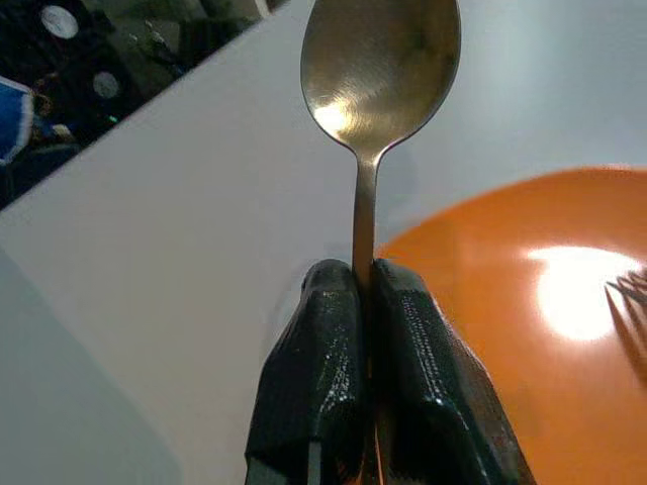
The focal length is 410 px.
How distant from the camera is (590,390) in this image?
0.511ft

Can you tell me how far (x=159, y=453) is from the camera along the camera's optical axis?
199 mm

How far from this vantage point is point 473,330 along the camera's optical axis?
0.180 metres

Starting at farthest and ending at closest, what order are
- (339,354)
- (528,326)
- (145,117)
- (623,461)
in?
(145,117)
(528,326)
(623,461)
(339,354)

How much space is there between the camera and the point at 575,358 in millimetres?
163

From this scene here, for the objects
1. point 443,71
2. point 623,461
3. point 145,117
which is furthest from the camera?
point 145,117

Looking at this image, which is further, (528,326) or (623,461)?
(528,326)

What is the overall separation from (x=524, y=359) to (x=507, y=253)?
0.051 m

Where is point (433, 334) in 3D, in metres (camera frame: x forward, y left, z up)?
(0.067, -0.017, -0.015)

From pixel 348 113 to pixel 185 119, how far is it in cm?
34.3

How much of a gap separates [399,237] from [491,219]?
48 mm

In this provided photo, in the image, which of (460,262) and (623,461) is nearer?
(623,461)

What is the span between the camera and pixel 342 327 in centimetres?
6.9

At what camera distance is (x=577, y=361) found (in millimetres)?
162

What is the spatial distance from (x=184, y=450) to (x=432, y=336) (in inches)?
7.02

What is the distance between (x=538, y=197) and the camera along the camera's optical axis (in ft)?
0.674

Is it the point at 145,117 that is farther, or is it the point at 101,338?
the point at 145,117

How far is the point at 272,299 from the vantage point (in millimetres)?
233

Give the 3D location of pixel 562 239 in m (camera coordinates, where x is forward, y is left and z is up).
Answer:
(0.190, -0.110, 0.003)

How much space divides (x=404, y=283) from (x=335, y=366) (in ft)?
0.089

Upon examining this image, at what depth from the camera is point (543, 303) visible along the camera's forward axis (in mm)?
179

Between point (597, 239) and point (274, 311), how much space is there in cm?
16.5

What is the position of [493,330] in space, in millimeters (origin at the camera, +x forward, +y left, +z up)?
(178, -72, -38)
